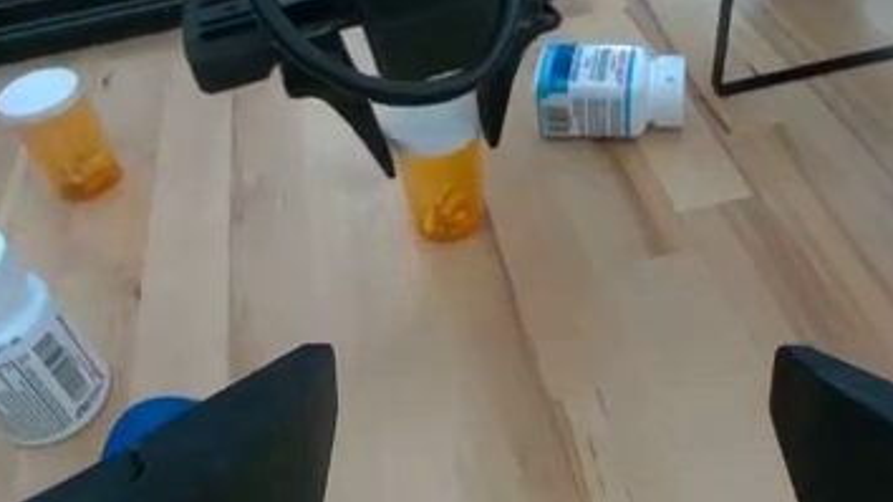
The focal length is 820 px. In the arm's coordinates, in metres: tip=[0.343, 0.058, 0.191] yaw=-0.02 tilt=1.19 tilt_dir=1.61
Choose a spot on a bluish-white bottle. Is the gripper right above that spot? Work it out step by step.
Bluish-white bottle: pixel (606, 84)
Spot straight below the gripper: below the image
Gap right in the image ≈ 0.033 m
Gap up in the image ≈ 0.315 m
Image right, in the arm's axes = (cos(yaw), sin(yaw)) = (cos(-0.02), sin(-0.02)) = (1.000, -0.020)
Image up, in the arm's axes = (-sin(yaw), cos(yaw)) = (0.020, 1.000)
Move = gap right × image right + gap up × image up = 0.033 × (1.000, -0.020) + 0.315 × (0.020, 1.000) = (0.039, 0.314) m
Goal = tip + move = (0.343, 0.058) + (0.039, 0.314) = (0.382, 0.372) m
Distance to move = √(0.039² + 0.314²) = 0.316 m
Lined up (within 0.02 m)? 0.316 ≥ 0.02, so no
